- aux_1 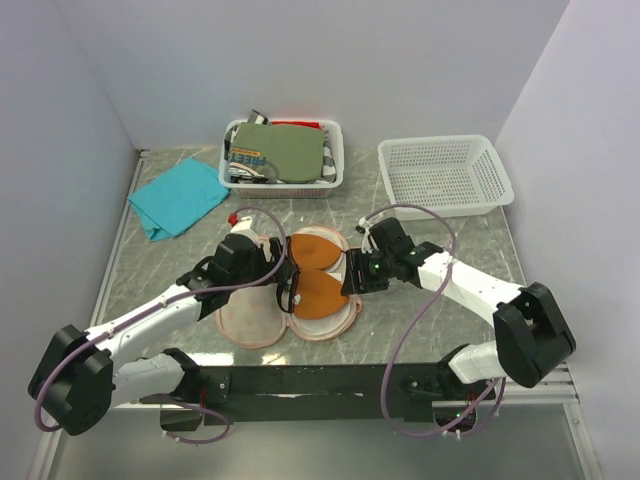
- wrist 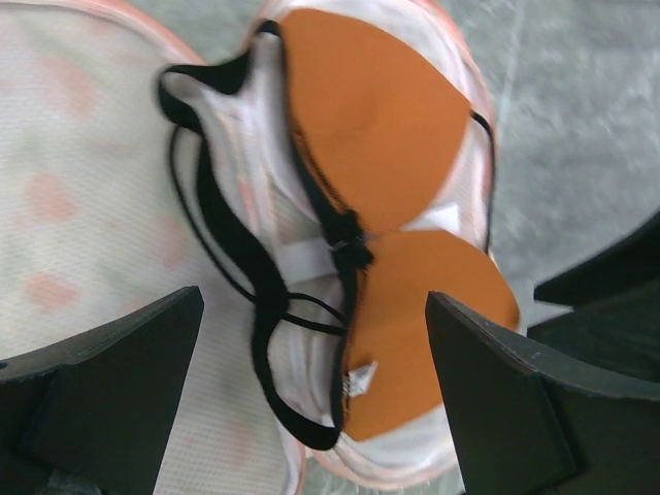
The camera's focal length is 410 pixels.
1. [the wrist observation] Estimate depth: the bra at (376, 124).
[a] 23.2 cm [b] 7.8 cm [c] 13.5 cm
[a]
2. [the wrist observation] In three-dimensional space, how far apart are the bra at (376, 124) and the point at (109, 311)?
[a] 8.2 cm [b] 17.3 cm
[b]
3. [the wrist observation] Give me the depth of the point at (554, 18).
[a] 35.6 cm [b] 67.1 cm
[a]
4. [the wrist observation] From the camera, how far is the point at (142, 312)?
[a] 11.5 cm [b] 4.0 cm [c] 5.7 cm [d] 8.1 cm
[a]
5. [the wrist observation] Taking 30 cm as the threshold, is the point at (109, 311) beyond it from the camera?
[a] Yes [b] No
[b]
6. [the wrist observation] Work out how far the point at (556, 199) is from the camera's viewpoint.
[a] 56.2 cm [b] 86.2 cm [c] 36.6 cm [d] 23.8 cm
[c]
